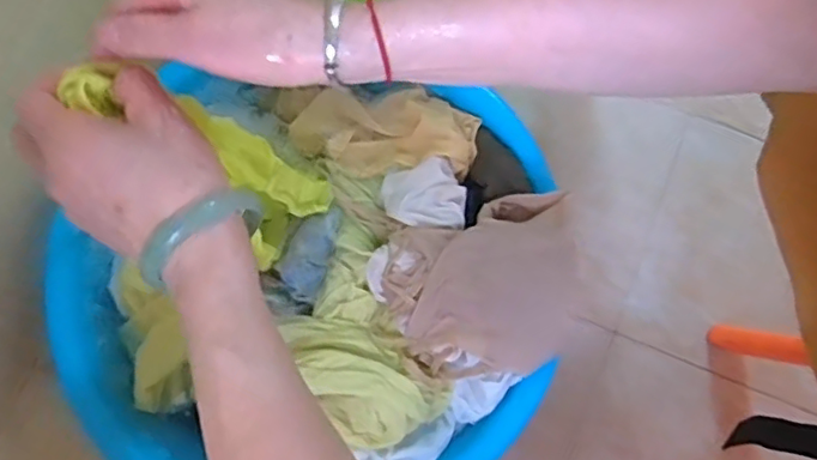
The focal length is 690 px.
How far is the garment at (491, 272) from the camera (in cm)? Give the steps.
Opposite edges: (383, 280), (576, 280)
Physical span ~ 18.0 cm
Apparent span = 576 - 383 = 193 px
Distance from the camera = focal length * physical span / apparent span = 690 * 18.0 / 193 = 64.4 cm
